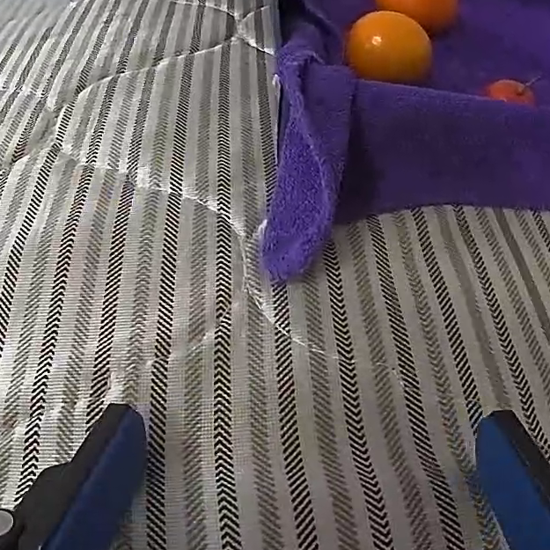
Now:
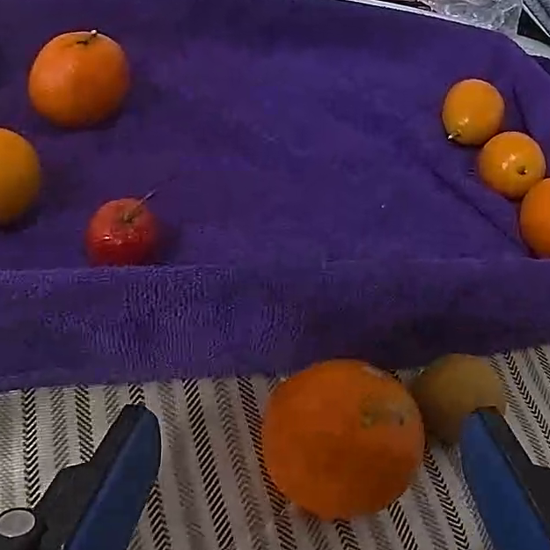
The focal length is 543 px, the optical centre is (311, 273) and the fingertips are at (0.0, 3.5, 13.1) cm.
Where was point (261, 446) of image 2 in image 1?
out of view
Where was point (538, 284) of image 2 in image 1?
out of view
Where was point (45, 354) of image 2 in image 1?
[483, 173]
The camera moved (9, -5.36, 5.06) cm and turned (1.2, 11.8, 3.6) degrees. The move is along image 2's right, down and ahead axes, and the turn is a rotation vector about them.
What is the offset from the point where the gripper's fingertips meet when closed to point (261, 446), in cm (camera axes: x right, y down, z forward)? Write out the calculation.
In image 1: out of view, so can't triangulate
Estimated depth ≈ 13.0 cm
Right of the camera ≈ -1.2 cm
Down from the camera ≈ 4.3 cm
From the fingertips = (right, down, depth) - fingertips = (-1.2, 4.3, 13.0) - (0.0, 3.5, 13.1) = (-1.2, 0.8, -0.1) cm
Is that point where the fingertips would close? yes
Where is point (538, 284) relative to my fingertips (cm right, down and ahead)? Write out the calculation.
In image 1: out of view, so can't triangulate
Estimated depth ≈ 16.4 cm
Right of the camera ≈ 7.3 cm
Down from the camera ≈ 0.4 cm
From the fingertips = (right, down, depth) - fingertips = (7.3, 0.4, 16.4) - (0.0, 3.5, 13.1) = (7.3, -3.1, 3.3) cm
Is that point where the fingertips would close? no
